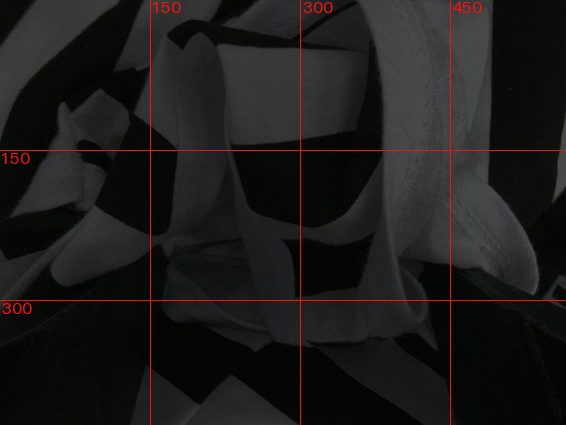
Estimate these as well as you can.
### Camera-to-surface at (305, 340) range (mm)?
123 mm

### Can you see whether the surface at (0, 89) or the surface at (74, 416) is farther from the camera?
the surface at (0, 89)

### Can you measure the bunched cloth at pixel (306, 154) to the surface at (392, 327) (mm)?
43 mm

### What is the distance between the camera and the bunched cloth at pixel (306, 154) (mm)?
98 mm

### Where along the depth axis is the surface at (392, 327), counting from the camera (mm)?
103 mm

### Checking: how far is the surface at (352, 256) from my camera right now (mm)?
106 mm

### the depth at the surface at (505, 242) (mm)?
110 mm

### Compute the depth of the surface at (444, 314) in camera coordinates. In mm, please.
121 mm

